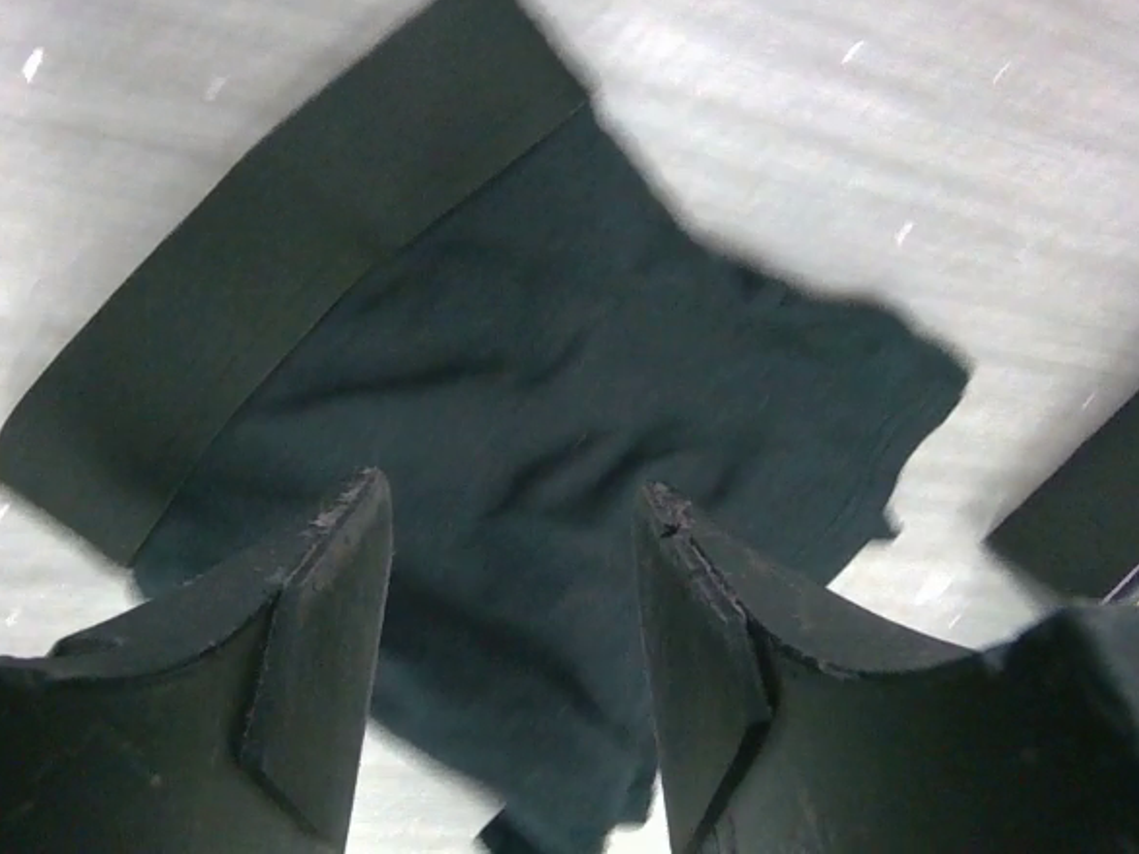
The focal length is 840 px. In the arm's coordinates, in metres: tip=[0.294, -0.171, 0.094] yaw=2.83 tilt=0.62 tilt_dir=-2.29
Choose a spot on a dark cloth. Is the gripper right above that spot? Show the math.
Dark cloth: pixel (559, 360)
Where the gripper would land: (436, 380)
Gap right in the picture ≈ 0.037 m
Gap up in the picture ≈ 0.000 m
Picture right, in the arm's axes = (cos(yaw), sin(yaw)) = (cos(2.83), sin(2.83)) = (-0.952, 0.307)
Picture up, in the arm's axes = (-sin(yaw), cos(yaw)) = (-0.307, -0.952)
Move = gap right · picture right + gap up · picture up = 0.037 · (-0.952, 0.307) + 0.000 · (-0.307, -0.952) = (-0.035, 0.011) m
Target = tip + move = (0.294, -0.171) + (-0.035, 0.011) = (0.259, -0.160) m
Length of the move = √((-0.035)² + 0.011²) = 0.037 m
Lined up (within 0.02 m)? 0.037 ≥ 0.02, so no
